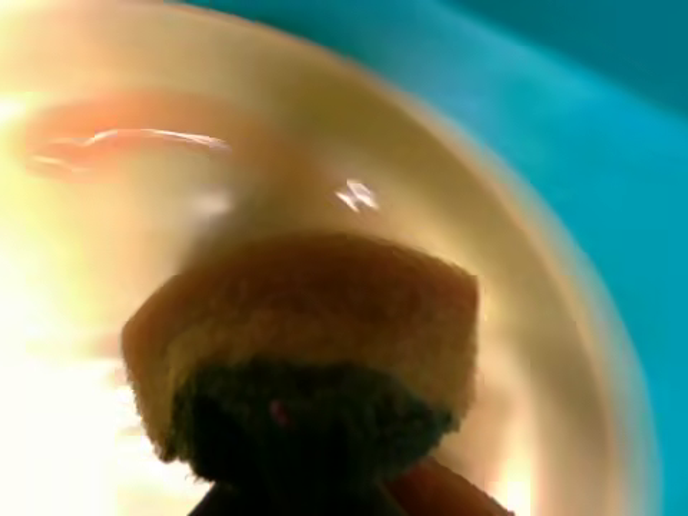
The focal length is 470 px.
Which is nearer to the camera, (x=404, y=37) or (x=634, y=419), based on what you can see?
(x=404, y=37)

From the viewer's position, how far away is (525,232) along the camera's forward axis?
9.5 centimetres

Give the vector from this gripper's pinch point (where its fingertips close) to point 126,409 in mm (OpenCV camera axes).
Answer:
(-37, -2, 1)

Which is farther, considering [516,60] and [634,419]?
[634,419]

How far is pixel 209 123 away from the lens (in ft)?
0.275

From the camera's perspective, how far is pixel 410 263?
92 mm

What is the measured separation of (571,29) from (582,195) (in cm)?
3.0

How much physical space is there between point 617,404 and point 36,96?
0.132 metres

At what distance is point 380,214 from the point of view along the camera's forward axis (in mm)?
92

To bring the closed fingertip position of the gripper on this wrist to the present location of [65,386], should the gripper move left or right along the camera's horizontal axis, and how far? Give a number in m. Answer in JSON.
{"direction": "left", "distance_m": 0.049}

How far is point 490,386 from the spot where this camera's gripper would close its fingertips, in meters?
0.042

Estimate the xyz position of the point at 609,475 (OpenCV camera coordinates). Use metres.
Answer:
(0.059, 0.049, 0.110)

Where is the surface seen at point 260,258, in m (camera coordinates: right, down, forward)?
(-0.016, 0.000, 0.088)

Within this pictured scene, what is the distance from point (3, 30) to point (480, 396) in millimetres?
116

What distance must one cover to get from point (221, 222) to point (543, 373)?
2.93 inches

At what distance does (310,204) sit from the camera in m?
0.090

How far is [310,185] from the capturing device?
0.291ft

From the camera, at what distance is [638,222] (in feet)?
0.314

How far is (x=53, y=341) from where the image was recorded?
9.1cm

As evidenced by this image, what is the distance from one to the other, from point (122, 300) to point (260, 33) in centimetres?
5.8

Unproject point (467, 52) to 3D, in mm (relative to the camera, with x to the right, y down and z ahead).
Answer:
(22, -37, 86)

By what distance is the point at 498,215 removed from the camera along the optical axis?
0.094 metres
